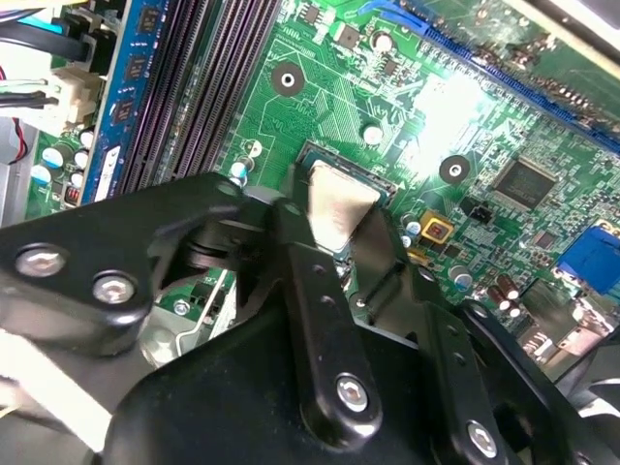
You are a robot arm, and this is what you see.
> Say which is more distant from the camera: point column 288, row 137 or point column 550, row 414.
That's point column 288, row 137.
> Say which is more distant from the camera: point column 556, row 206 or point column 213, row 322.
That's point column 213, row 322.
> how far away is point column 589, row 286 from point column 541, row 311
Best guess: 0.9 inches.
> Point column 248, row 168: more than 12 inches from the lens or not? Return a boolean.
False
